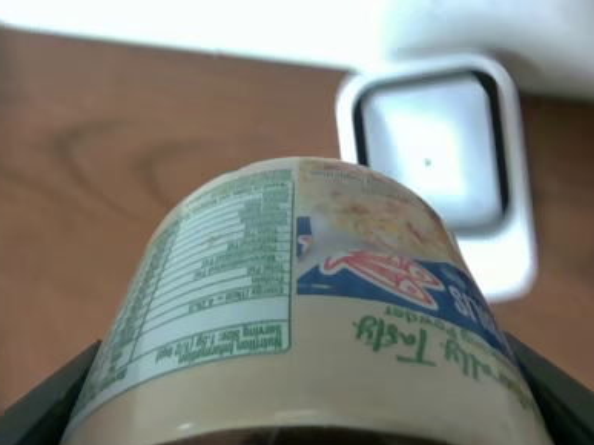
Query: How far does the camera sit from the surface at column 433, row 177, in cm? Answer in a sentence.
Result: The depth of the surface at column 433, row 177 is 25 centimeters.
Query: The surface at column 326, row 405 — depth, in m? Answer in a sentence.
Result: The surface at column 326, row 405 sits 0.05 meters from the camera.
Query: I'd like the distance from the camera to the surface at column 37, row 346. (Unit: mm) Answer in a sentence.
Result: In this image, the depth of the surface at column 37, row 346 is roughly 369 millimeters.
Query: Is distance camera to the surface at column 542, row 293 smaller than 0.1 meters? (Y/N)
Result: N.
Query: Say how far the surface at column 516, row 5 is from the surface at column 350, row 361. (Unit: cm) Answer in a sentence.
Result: From the surface at column 516, row 5 to the surface at column 350, row 361 it is 25 centimeters.
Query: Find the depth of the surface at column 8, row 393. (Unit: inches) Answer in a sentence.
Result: The surface at column 8, row 393 is at a depth of 14 inches.
